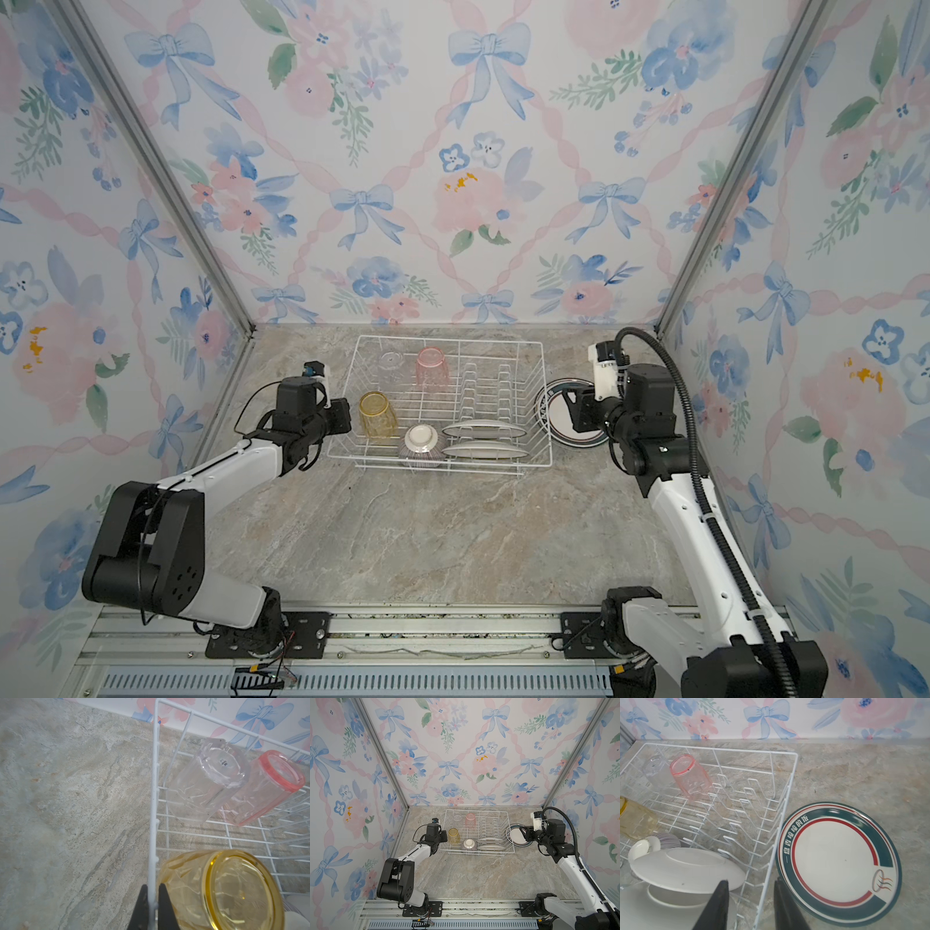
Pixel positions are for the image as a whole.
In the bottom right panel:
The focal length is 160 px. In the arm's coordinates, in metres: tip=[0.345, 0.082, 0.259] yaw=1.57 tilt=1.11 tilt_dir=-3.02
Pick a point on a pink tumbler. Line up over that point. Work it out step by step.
Pink tumbler: at (691, 778)
Where the gripper would land: (782, 912)
Offset right in the picture ≈ -0.179 m
Offset up in the picture ≈ 0.251 m
Picture right, in the arm's axes = (cos(yaw), sin(yaw)) = (cos(1.57), sin(1.57)) = (0.001, 1.000)
Picture up, in the arm's axes = (-sin(yaw), cos(yaw)) = (-1.000, 0.001)
Move = offset right × picture right + offset up × picture up = -0.179 × (0.001, 1.000) + 0.251 × (-1.000, 0.001) = (-0.251, -0.179) m
Goal = tip + move = (0.345, 0.082) + (-0.251, -0.179) = (0.094, -0.097) m
Distance to move = √((-0.251)² + (-0.179)²) = 0.308 m
Lined up before the move (within 0.02 m)? 0.308 ≥ 0.02, so no
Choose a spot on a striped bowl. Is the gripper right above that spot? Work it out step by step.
Striped bowl: at (647, 847)
Where the gripper would land: (782, 912)
Offset right in the picture ≈ -0.250 m
Offset up in the picture ≈ 0.105 m
Picture right, in the arm's axes = (cos(yaw), sin(yaw)) = (cos(1.57), sin(1.57)) = (0.001, 1.000)
Picture up, in the arm's axes = (-sin(yaw), cos(yaw)) = (-1.000, 0.001)
Move = offset right × picture right + offset up × picture up = -0.250 × (0.001, 1.000) + 0.105 × (-1.000, 0.001) = (-0.105, -0.250) m
Goal = tip + move = (0.345, 0.082) + (-0.105, -0.250) = (0.240, -0.168) m
Distance to move = √((-0.105)² + (-0.250)²) = 0.271 m
Lined up (within 0.02 m)? 0.271 ≥ 0.02, so no
